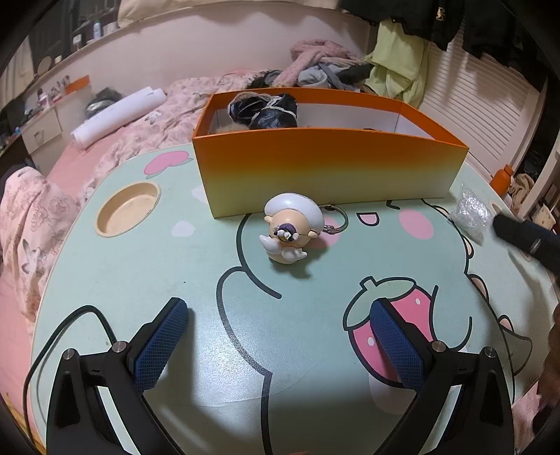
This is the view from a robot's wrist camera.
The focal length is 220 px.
Q: Depth reading at the surface at (267, 234)?
1. 14.6 centimeters
2. 31.6 centimeters
A: 1
Q: Need depth of the surface at (356, 187) from the camera.
1. 15.3 centimeters
2. 9.8 centimeters
A: 1
Q: Which one is closer up, the surface at (282, 391) or the surface at (119, 294)?
1. the surface at (119, 294)
2. the surface at (282, 391)
A: 2
Q: How far does the surface at (425, 323) lie from the point of view of this shot?
1. 15.3 centimeters
2. 10.0 centimeters
A: 2
Q: Say the depth of the surface at (344, 231).
1. 14.8 centimeters
2. 8.1 centimeters
A: 1
